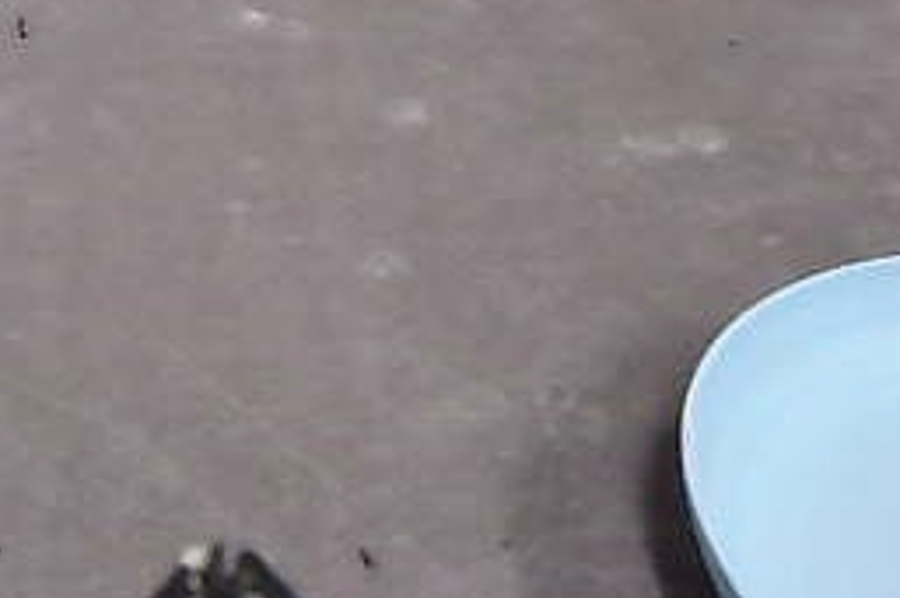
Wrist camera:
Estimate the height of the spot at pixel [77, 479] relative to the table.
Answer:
About 0.0 centimetres.
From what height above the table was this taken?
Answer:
About 20.9 centimetres.
